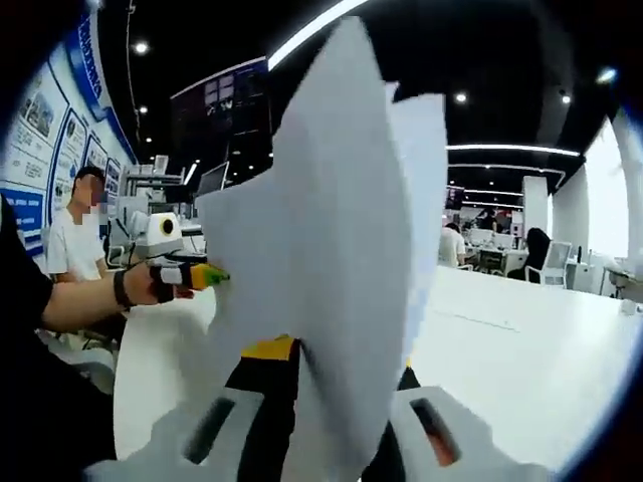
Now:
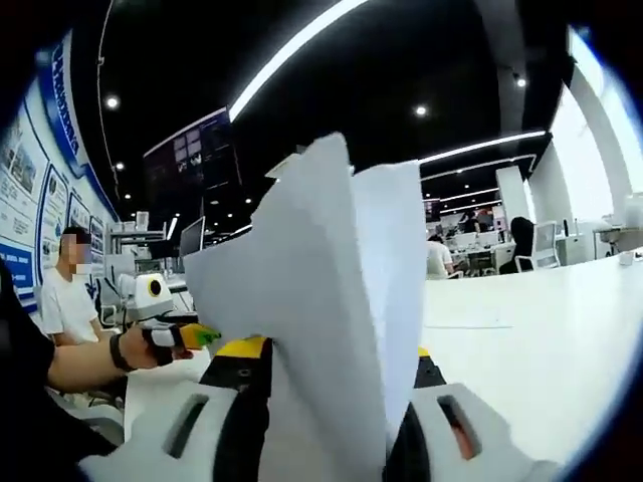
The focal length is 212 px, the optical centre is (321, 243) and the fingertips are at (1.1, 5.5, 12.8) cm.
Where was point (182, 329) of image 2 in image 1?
[192, 269]
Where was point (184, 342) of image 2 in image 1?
[192, 282]
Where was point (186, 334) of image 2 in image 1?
[195, 274]
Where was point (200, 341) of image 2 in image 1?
[207, 281]
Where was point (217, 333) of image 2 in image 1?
[225, 275]
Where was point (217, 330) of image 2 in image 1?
[226, 271]
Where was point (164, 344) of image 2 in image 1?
[171, 282]
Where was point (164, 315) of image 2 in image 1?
[172, 254]
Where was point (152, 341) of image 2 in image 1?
[159, 278]
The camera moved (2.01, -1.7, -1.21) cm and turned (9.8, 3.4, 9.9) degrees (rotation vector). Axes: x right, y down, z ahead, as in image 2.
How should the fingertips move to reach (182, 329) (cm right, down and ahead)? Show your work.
In image 1: (192, 269)
Lens distortion: too large to triangulate
Depth ≈ 19.8 cm
Right of the camera ≈ -16.7 cm
Down from the camera ≈ 10.4 cm
From the fingertips = (right, down, depth) − fingertips = (-16.7, 10.4, 19.8) − (1.1, 5.5, 12.8) = (-17.8, 4.9, 7.0) cm
If I closed now, would that point be between the fingertips? no
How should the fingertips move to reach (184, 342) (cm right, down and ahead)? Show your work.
In image 1: (192, 282)
Lens distortion: too large to triangulate
Depth ≈ 19.7 cm
Right of the camera ≈ -16.7 cm
Down from the camera ≈ 12.1 cm
From the fingertips = (right, down, depth) − fingertips = (-16.7, 12.1, 19.7) − (1.1, 5.5, 12.8) = (-17.8, 6.6, 6.9) cm
If I closed now, would that point be between the fingertips? no
